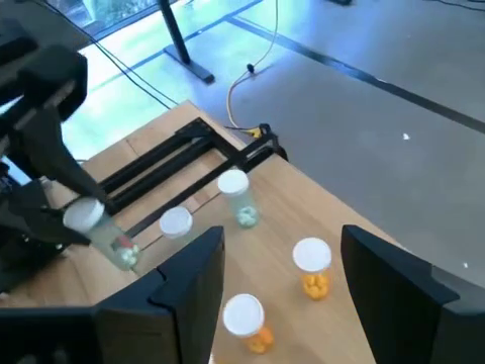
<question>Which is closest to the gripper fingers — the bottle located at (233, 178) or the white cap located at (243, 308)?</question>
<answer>the white cap</answer>
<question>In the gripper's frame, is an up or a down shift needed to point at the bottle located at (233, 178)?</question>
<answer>down</answer>
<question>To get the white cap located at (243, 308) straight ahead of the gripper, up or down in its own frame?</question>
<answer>down</answer>
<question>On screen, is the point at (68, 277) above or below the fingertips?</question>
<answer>below</answer>
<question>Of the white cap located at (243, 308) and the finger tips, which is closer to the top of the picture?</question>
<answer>the finger tips</answer>
